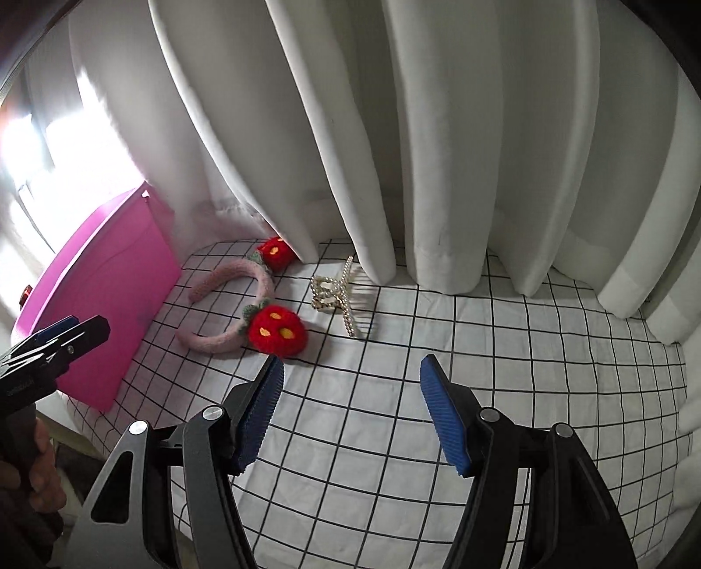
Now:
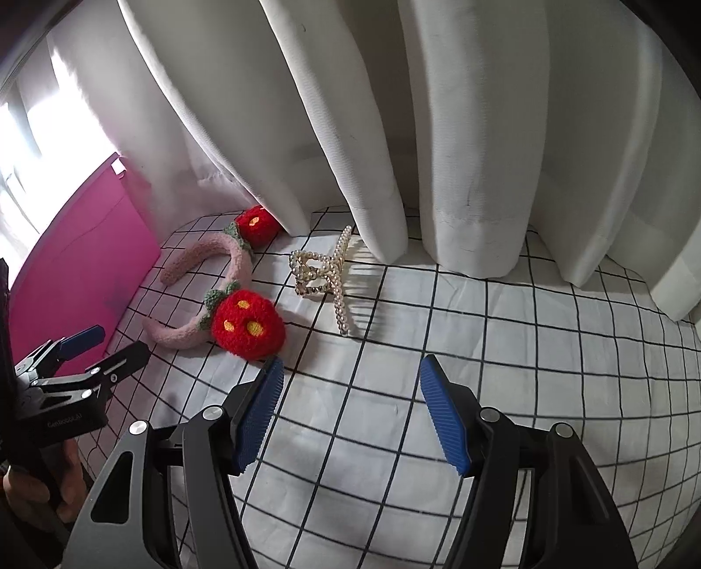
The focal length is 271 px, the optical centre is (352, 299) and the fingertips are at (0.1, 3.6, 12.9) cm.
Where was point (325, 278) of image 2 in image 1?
[334, 297]
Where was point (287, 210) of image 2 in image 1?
[301, 241]
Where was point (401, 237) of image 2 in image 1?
[391, 265]
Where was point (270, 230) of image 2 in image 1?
[286, 258]
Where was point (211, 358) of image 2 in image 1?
[245, 359]
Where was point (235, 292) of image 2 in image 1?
[266, 307]
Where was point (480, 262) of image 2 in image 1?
[450, 283]
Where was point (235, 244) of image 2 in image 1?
[260, 269]
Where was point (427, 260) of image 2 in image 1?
[410, 281]
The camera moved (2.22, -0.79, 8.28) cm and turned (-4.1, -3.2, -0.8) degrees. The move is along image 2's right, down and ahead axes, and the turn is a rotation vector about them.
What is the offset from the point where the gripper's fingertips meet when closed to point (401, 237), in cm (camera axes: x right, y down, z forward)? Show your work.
Match in image 1: (391, 265)
Lens distortion: small
Corrected for the turn = (391, 265) rotated by (4.1, 3.2, 0.8) degrees = (408, 245)
Disparity in y = 245 - 237 = 8 px, too small to triangulate
Estimated depth: about 23.4 cm
Right of the camera: about 4.3 cm
Down from the camera: about -5.5 cm
From the fingertips = (right, down, depth) - fingertips = (4.3, -5.5, 23.4) - (0.1, 3.6, 12.9) = (4.2, -9.1, 10.5) cm
Between the fingers? no
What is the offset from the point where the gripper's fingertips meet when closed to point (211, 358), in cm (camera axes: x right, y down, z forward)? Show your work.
Match in image 1: (245, 359)
Lens distortion: too large to triangulate
Estimated depth: about 22.7 cm
Right of the camera: about -13.4 cm
Down from the camera: about 5.7 cm
From the fingertips = (right, down, depth) - fingertips = (-13.4, 5.7, 22.7) - (0.1, 3.6, 12.9) = (-13.5, 2.1, 9.8) cm
Between the fingers? no
